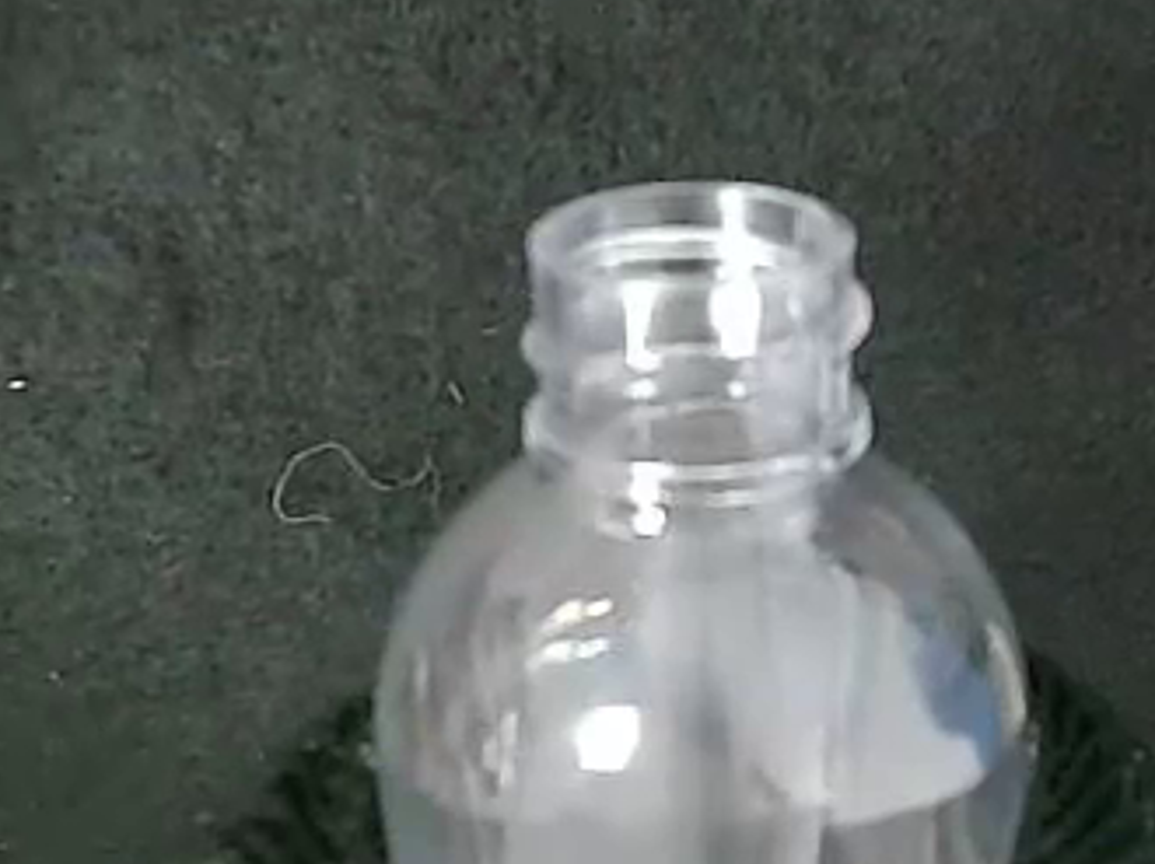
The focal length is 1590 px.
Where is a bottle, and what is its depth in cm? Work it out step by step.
Pixel: (708, 760)
Edges: (383, 769), (1027, 769)
Span in pixels = 1027 - 383 = 644 px
Actual span ≈ 4.6 cm
Depth = focal length * actual span / span in pixels = 1590 * 4.6 / 644 = 11.4 cm
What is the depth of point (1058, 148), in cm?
16.2
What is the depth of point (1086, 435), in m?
0.175
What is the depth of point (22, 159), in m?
0.163
